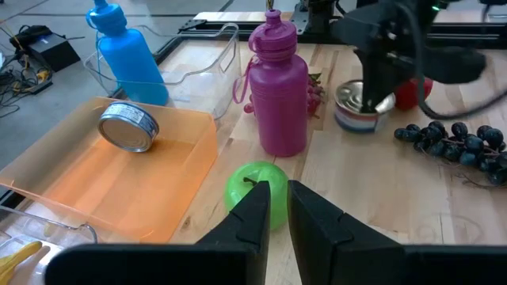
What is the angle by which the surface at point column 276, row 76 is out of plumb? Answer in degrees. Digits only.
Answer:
40
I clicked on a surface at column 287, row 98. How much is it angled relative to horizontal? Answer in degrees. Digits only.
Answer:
89
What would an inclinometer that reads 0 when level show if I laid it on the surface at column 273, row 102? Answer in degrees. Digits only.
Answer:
88
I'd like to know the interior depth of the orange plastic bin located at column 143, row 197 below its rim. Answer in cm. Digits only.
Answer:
6
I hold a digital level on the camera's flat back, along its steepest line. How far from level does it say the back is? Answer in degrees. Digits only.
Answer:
43
